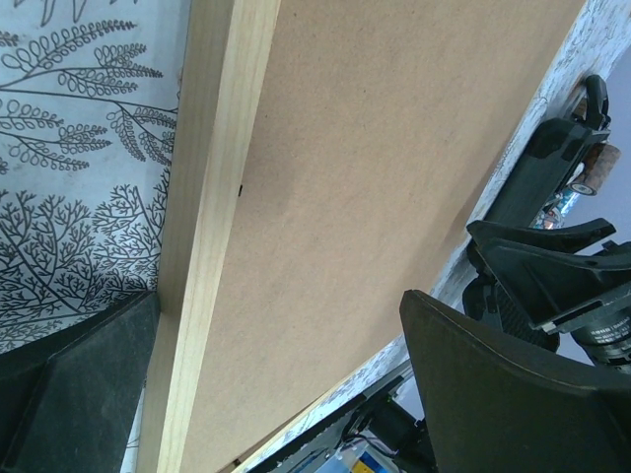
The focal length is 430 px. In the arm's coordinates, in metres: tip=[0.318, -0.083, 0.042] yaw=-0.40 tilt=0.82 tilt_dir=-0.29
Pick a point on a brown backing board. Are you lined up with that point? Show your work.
Brown backing board: at (402, 78)
Where the gripper would land if lowered straight down: (232, 257)
Error right in the picture ≈ 0.101 m
Error up in the picture ≈ 0.037 m
Picture right, in the arm's axes = (cos(yaw), sin(yaw)) = (cos(-0.40), sin(-0.40)) = (0.921, -0.389)
Picture up, in the arm's axes = (-sin(yaw), cos(yaw)) = (0.389, 0.921)
Move = error right × picture right + error up × picture up = 0.101 × (0.921, -0.389) + 0.037 × (0.389, 0.921) = (0.107, -0.005) m
New position = tip + move = (0.318, -0.083) + (0.107, -0.005) = (0.425, -0.088) m
Distance to move = √(0.107² + (-0.005)²) = 0.107 m
Lined up (within 0.02 m)? 0.107 ≥ 0.02, so no
